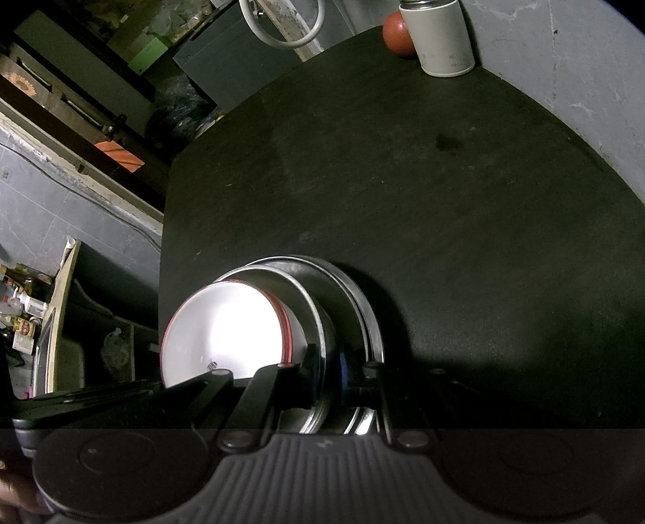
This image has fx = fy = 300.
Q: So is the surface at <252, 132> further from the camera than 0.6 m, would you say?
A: No
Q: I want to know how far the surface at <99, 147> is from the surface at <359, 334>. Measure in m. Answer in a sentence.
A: The distance of the surface at <99, 147> from the surface at <359, 334> is about 1.625 m.
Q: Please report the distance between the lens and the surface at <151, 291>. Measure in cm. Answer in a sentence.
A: The distance between the lens and the surface at <151, 291> is 111.1 cm.
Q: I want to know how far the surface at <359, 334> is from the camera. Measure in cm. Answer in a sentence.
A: The distance from the camera to the surface at <359, 334> is 15.7 cm.
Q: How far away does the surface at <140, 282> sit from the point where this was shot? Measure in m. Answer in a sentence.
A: Along the camera's viewing axis, the surface at <140, 282> is 1.047 m out.
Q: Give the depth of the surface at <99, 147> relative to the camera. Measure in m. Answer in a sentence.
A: The camera is separated from the surface at <99, 147> by 1.055 m.
